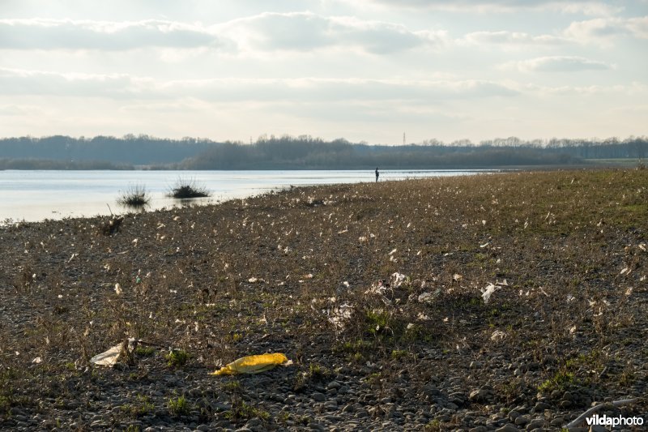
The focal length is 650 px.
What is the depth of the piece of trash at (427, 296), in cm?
1132.0
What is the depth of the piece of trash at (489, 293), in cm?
1081.2
